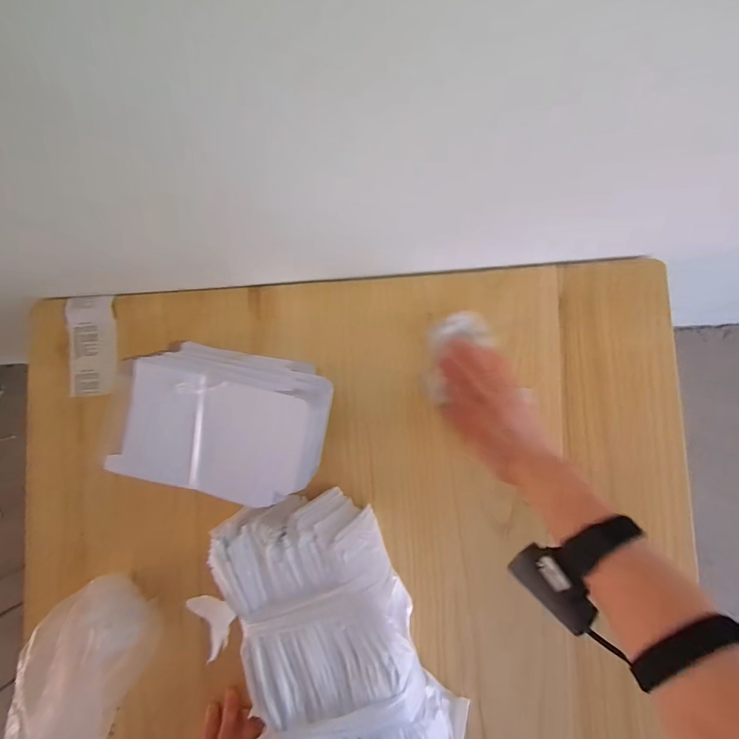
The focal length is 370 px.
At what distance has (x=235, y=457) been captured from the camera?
0.32 metres

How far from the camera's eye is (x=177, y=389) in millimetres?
310

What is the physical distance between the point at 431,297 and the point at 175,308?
0.32 meters

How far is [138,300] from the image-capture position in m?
0.47

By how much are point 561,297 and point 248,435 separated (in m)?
0.36

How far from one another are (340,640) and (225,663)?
0.608 feet

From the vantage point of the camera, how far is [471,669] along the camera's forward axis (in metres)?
0.40

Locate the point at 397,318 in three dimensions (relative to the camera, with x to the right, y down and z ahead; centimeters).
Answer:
(3.3, -6.0, 43.4)

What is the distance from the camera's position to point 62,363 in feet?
1.53

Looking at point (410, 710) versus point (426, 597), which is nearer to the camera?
point (410, 710)

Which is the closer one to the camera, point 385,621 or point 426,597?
point 385,621

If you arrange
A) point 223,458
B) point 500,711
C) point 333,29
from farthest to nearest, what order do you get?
point 333,29
point 500,711
point 223,458

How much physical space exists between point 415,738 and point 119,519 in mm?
399

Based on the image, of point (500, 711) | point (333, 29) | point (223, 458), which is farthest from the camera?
point (333, 29)

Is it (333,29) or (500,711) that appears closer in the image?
(500,711)

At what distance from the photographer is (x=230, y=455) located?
32.3 centimetres

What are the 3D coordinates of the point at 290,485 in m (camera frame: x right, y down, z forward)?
(-0.067, 0.099, 0.314)

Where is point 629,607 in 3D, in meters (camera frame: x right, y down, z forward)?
(0.269, 0.246, 0.381)

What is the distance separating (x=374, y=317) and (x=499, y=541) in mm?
288

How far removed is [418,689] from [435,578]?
0.10 m

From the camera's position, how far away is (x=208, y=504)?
1.462 ft

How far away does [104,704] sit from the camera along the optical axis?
1.220ft

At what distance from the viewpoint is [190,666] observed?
42.9cm
